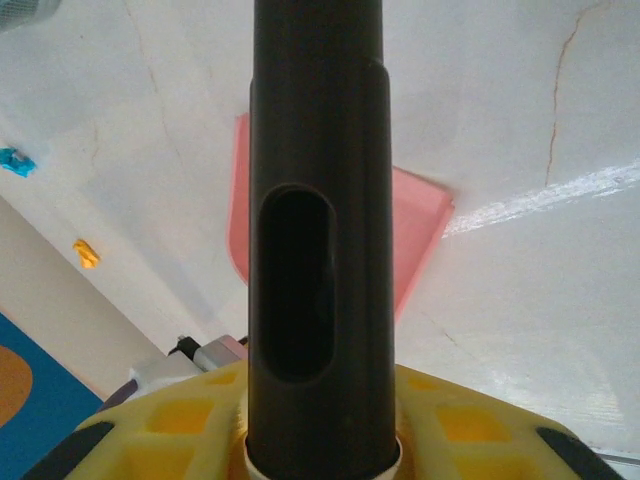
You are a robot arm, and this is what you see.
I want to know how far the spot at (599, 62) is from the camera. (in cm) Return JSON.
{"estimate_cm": 14.3}
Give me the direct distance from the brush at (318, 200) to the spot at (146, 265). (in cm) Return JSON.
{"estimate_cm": 52.6}
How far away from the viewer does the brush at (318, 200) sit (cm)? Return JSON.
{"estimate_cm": 5.7}
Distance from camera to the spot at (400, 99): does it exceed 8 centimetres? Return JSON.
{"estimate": true}
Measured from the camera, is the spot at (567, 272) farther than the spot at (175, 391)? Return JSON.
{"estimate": true}
